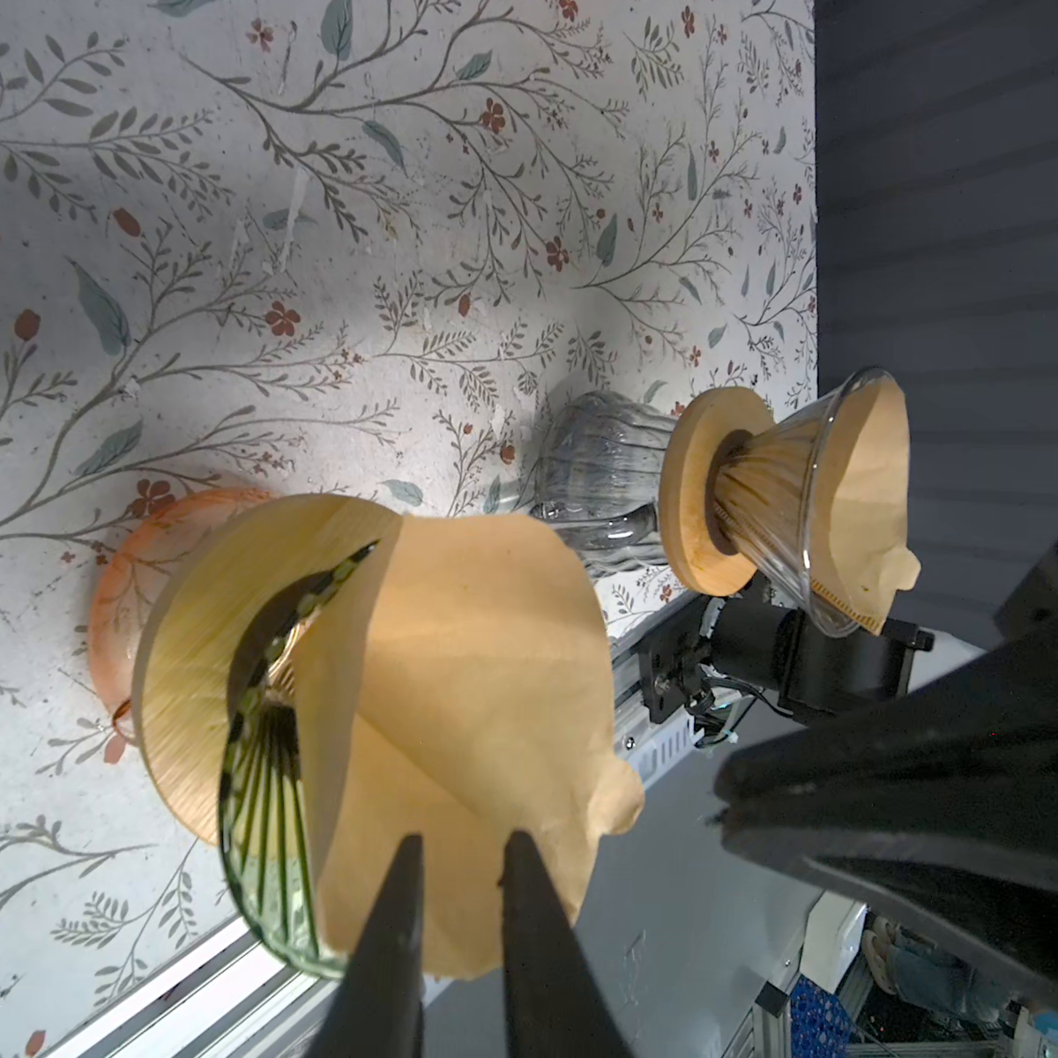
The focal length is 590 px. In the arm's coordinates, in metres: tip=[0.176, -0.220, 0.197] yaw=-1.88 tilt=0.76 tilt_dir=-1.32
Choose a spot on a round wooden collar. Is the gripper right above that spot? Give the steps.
Round wooden collar: at (730, 413)
Spot straight below the gripper: (162, 629)
Gap right in the picture ≈ 0.234 m
Gap up in the picture ≈ 0.085 m
Picture right, in the arm's axes = (cos(yaw), sin(yaw)) = (cos(-1.88), sin(-1.88)) = (-0.304, -0.953)
Picture up, in the arm's axes = (-sin(yaw), cos(yaw)) = (0.953, -0.304)
Move = gap right * picture right + gap up * picture up = 0.234 * (-0.304, -0.953) + 0.085 * (0.953, -0.304) = (0.010, -0.249) m
Target = tip + move = (0.176, -0.220) + (0.010, -0.249) = (0.186, -0.469) m
Length of the move = sqrt(0.010^2 + (-0.249)^2) = 0.249 m
Lined up (within 0.02 m)? 0.249 >= 0.02, so no
